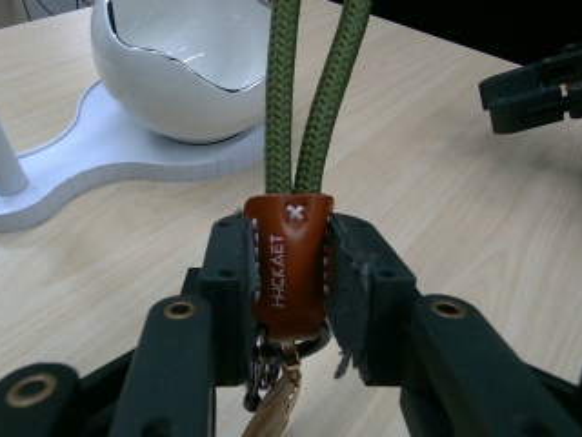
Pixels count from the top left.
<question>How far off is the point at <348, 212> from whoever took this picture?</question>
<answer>273 mm</answer>
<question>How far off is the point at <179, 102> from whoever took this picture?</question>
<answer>227 mm</answer>
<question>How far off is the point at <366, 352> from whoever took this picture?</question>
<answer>78 mm</answer>
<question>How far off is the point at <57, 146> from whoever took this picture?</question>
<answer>265 mm</answer>
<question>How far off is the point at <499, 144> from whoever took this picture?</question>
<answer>354 mm</answer>
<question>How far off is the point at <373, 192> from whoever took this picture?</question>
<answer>292 mm</answer>
